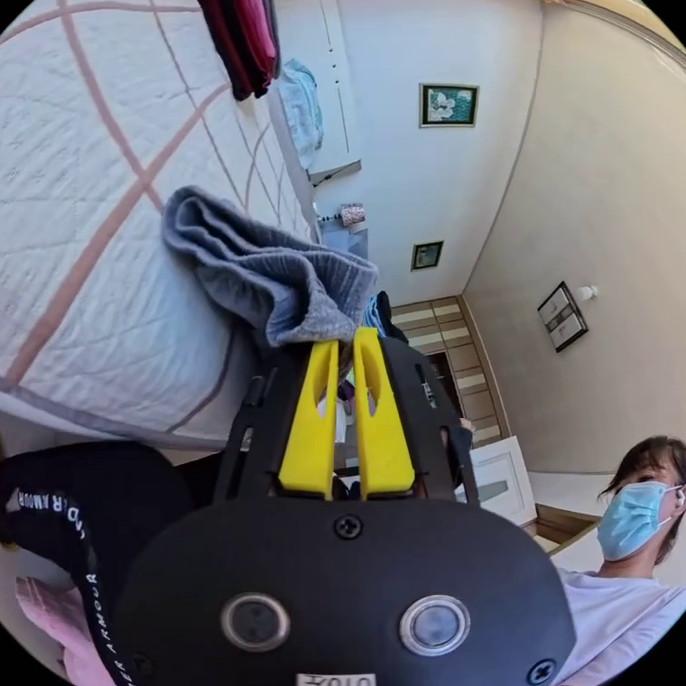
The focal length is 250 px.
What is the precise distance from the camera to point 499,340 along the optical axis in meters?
3.468

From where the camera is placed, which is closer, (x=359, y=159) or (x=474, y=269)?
(x=359, y=159)

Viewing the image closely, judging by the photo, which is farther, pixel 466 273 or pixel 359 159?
pixel 466 273

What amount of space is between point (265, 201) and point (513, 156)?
123.02 inches

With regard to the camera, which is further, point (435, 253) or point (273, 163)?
point (435, 253)

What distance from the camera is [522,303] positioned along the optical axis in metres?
2.748

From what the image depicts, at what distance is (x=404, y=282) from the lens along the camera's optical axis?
155.38 inches

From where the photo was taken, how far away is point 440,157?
2.055 m

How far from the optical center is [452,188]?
241.7 centimetres

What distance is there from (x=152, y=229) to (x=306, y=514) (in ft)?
0.697

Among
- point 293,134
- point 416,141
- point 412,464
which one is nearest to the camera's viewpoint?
point 412,464

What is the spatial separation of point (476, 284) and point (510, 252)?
113.4 centimetres

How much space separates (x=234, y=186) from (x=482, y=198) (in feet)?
10.855

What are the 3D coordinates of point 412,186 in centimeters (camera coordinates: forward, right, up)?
(237.2, 76.2, 168.7)

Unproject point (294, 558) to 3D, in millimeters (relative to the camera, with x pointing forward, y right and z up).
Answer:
(42, -10, -46)

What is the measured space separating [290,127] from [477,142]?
1950 mm

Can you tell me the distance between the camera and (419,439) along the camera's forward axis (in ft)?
0.237

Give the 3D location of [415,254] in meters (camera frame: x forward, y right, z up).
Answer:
(3.393, 1.044, 1.244)

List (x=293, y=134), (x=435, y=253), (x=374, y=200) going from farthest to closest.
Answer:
1. (x=435, y=253)
2. (x=374, y=200)
3. (x=293, y=134)

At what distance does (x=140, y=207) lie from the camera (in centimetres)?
13.4

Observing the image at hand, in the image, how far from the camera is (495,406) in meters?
3.623

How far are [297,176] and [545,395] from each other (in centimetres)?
340.1

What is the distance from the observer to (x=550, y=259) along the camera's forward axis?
207.0cm
